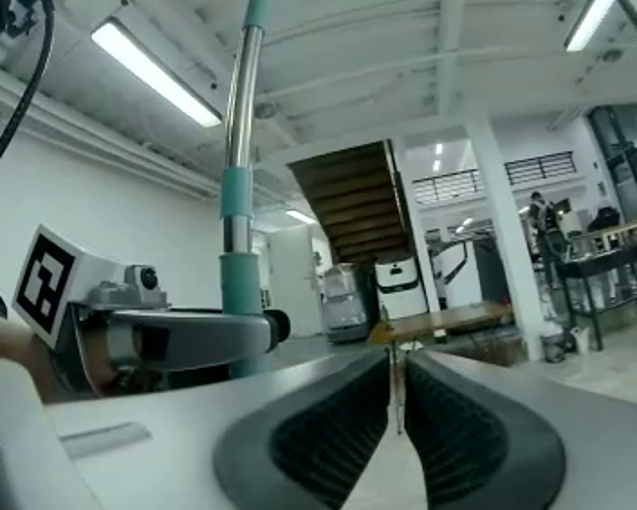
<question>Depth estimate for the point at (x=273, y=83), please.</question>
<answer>213.4 cm.</answer>
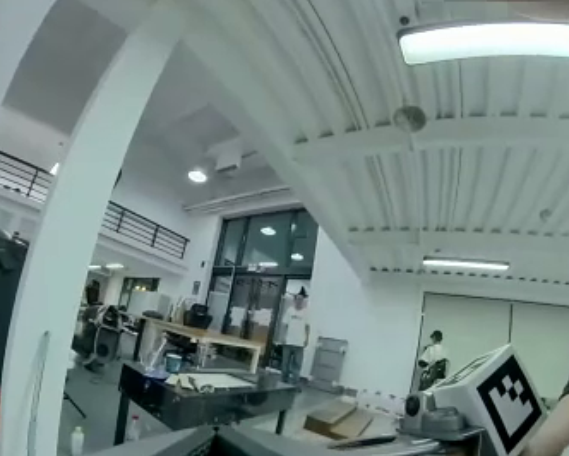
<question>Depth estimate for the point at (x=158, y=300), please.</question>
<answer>642.0 cm.</answer>
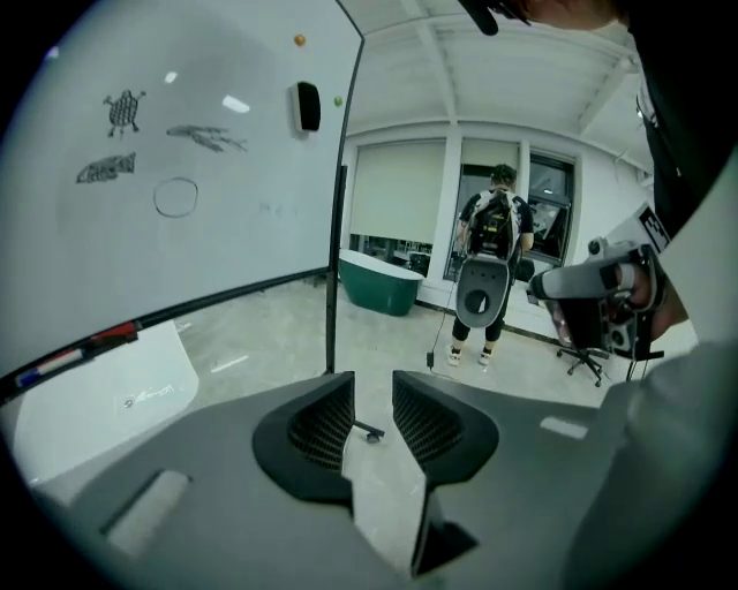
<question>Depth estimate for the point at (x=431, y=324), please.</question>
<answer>203.5 cm.</answer>
